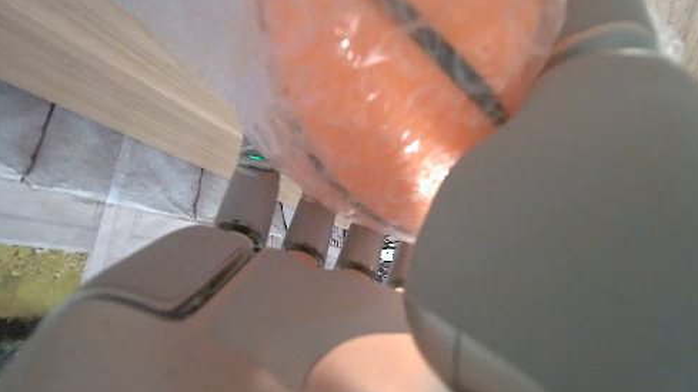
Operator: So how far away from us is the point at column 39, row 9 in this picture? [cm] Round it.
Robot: That's 24 centimetres.
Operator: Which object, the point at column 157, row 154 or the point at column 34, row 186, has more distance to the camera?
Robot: That's the point at column 157, row 154.
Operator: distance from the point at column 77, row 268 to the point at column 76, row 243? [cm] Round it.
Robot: About 3 centimetres, straight-line.
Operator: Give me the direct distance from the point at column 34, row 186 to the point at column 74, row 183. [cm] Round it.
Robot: Estimated: 3 centimetres.
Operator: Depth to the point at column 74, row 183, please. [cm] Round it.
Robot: I'd say 40 centimetres.
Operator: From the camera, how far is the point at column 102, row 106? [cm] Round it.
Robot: That's 37 centimetres.
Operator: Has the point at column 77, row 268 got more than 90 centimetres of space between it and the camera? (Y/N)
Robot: N
